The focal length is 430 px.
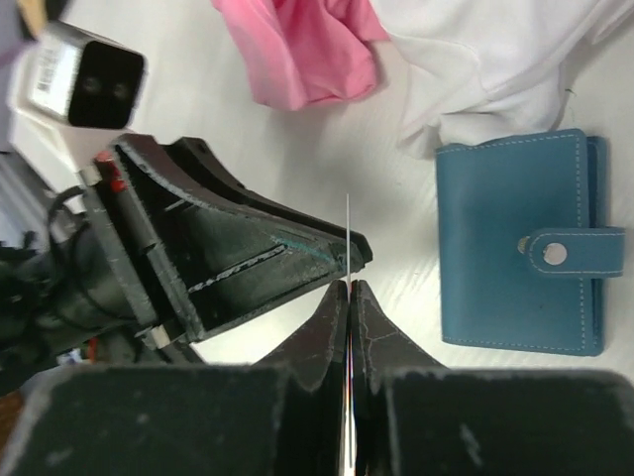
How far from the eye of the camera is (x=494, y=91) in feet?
0.636

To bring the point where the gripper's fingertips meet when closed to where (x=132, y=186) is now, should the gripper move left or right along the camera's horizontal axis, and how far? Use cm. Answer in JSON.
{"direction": "left", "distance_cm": 9.5}

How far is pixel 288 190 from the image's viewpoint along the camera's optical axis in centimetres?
31.0

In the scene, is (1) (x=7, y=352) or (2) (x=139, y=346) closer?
(1) (x=7, y=352)

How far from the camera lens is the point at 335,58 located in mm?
264

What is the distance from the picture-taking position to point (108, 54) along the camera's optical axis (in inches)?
8.40

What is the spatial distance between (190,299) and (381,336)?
128mm

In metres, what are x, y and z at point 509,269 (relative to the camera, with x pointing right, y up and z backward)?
(0.094, -0.015, -0.202)

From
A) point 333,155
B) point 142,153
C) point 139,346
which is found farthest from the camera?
point 139,346

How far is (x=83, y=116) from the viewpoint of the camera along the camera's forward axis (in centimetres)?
21.4

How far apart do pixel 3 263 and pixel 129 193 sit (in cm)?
8.2

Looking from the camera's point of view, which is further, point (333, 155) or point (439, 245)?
point (333, 155)

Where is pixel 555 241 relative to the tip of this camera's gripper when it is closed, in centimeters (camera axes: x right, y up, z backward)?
(9.0, 1.6, -2.5)

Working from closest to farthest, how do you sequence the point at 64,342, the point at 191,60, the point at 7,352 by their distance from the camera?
the point at 7,352
the point at 64,342
the point at 191,60

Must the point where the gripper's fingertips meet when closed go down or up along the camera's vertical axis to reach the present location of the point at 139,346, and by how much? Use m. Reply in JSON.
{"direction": "down", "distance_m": 0.090}

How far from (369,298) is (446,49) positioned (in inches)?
5.67

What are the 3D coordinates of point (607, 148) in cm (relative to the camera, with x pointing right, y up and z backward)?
(13.4, 4.1, -18.6)

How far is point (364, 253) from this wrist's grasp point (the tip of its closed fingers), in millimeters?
55

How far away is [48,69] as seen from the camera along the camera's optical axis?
0.204 m

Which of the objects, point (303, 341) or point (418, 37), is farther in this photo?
point (418, 37)

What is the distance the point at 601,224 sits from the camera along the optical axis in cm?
18.7

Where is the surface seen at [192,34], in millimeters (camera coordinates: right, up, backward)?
(-101, 168, -361)

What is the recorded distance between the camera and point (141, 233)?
8.04 inches

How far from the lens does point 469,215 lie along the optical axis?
21.2 centimetres

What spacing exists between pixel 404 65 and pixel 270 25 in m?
0.079

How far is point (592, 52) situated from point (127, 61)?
0.226 m

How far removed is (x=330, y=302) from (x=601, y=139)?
15.5 cm
